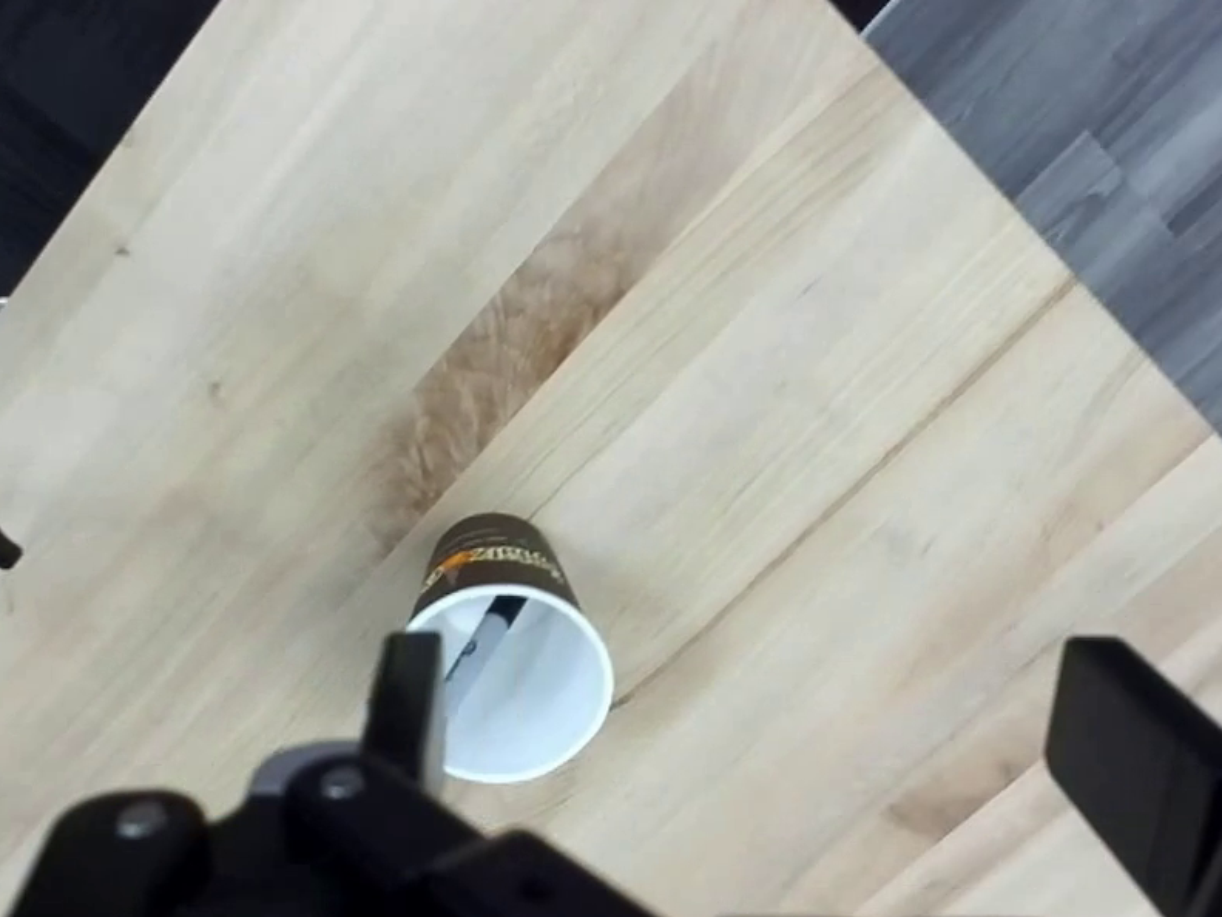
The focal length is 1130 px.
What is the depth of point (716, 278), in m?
0.488
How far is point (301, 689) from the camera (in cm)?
56.2
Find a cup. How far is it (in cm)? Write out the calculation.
Pixel: (528, 669)
Opposite edges: (475, 516), (543, 773)
Span in pixels = sqrt((543 - 475)**2 + (773 - 516)**2) = 266 px
Physical span ~ 11.9 cm
Distance = focal length * physical span / span in pixels = 1130 * 11.9 / 266 = 50.6 cm
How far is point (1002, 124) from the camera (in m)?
1.343
